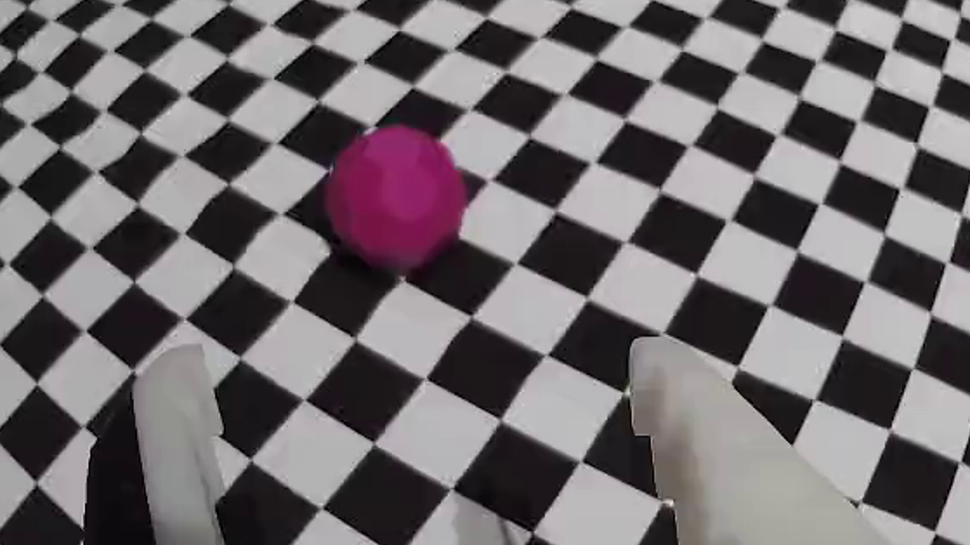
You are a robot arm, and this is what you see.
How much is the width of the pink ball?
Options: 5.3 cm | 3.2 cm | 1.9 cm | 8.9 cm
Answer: 3.2 cm
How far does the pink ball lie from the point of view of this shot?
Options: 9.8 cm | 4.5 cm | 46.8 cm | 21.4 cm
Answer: 21.4 cm
